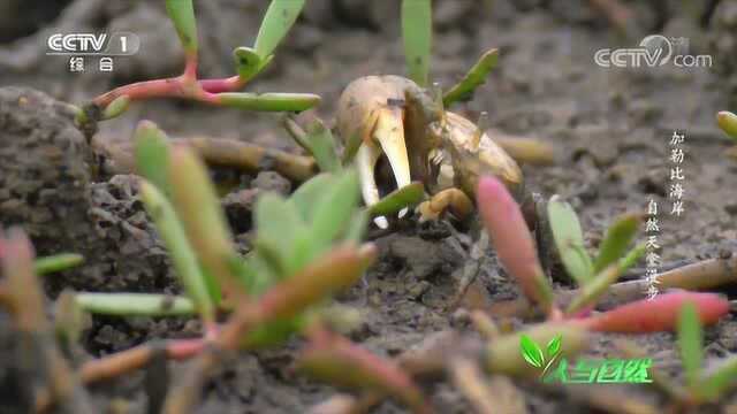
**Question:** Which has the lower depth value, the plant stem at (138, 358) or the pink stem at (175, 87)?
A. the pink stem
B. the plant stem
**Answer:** B.

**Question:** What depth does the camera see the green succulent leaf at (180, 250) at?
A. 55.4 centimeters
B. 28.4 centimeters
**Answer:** B.

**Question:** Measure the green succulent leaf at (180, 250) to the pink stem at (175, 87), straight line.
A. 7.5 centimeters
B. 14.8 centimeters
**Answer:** A.

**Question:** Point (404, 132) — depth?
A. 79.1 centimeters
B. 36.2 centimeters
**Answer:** B.

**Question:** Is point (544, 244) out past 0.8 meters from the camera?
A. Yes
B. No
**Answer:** B.

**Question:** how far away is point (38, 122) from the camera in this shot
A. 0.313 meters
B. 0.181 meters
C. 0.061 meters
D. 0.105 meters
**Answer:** A.

